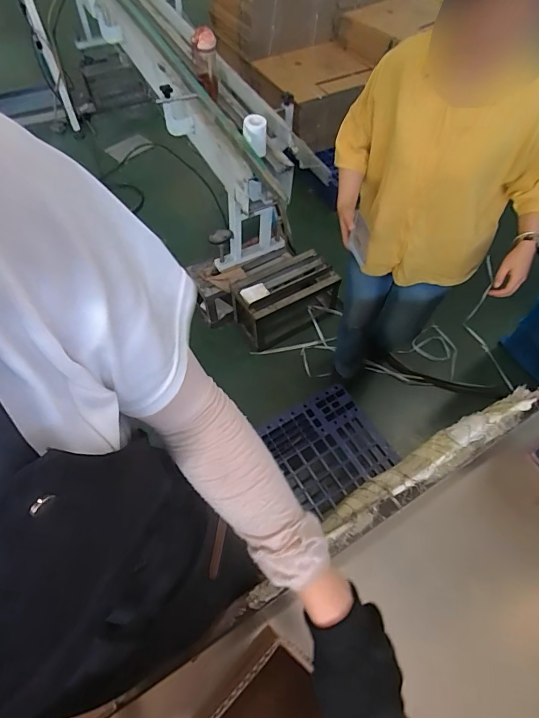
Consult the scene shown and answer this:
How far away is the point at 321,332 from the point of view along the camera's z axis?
202.0 centimetres

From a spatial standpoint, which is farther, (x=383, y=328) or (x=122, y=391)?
(x=383, y=328)

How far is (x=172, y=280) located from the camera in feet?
0.92

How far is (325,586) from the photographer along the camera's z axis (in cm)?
32.3

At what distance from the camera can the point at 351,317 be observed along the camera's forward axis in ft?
5.03

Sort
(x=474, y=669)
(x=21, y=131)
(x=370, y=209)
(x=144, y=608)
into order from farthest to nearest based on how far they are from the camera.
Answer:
(x=370, y=209), (x=474, y=669), (x=144, y=608), (x=21, y=131)

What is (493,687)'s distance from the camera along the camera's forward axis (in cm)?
80.1

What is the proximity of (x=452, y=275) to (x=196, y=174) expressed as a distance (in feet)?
6.80

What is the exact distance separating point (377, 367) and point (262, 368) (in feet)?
1.80

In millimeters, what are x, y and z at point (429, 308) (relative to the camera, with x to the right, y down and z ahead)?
(526, -167, 1335)

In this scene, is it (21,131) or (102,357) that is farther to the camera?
(102,357)

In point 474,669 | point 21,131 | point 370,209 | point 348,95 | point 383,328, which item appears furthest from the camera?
point 348,95

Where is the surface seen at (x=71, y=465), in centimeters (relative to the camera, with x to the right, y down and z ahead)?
(-9.4, 5.0, 19.2)

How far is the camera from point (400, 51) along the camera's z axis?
0.83 meters

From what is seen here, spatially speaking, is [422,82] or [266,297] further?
[266,297]

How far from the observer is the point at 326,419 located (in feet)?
5.30

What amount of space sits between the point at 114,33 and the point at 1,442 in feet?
8.01

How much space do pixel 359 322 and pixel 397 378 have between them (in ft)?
1.63

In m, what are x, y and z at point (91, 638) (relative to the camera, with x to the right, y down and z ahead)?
(-0.149, 0.234, 0.340)

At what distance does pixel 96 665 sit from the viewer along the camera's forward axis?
0.36m

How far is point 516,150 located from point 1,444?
1.12m

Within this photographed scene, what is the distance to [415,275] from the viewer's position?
1.21 meters

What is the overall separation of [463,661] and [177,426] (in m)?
0.89
